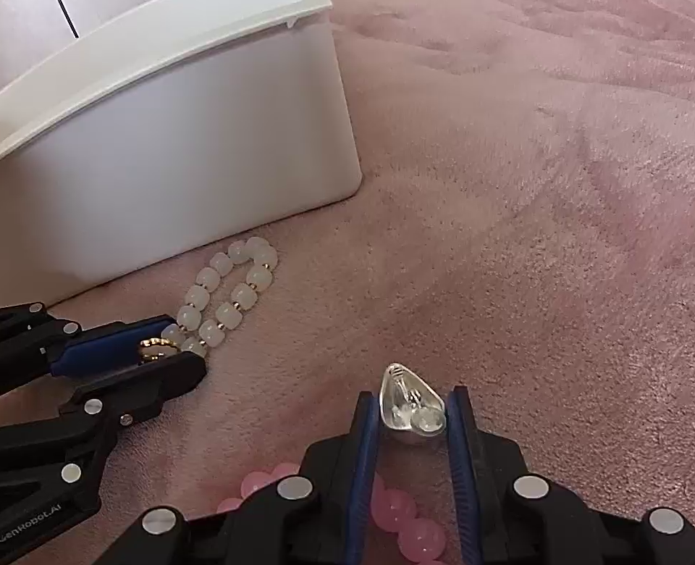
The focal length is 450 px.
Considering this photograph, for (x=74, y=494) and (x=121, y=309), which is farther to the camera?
(x=121, y=309)

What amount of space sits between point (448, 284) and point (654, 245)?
0.083 m

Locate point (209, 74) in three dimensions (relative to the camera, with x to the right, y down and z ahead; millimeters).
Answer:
(-53, -75, 146)

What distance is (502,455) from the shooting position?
0.090 meters

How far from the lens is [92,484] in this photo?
11.0 cm

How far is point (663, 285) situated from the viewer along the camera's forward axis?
0.419 feet

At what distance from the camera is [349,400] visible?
0.138 metres

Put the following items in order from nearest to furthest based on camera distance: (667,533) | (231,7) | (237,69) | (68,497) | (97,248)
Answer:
(667,533) → (68,497) → (237,69) → (97,248) → (231,7)

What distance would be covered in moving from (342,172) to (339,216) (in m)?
0.020

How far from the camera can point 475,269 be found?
0.158m

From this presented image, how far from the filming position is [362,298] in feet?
0.537

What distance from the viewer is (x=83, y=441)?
12.0cm

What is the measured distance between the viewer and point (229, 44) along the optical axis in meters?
0.137

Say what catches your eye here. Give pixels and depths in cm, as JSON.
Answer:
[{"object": "tall white box", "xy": [161, 154], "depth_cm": 16.8}]

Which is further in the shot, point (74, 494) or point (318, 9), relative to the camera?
point (318, 9)

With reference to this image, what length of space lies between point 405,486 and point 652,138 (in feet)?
0.660

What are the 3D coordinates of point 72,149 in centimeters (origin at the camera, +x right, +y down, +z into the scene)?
(-11.5, -5.4, 15.2)

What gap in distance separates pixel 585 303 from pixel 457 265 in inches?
1.93
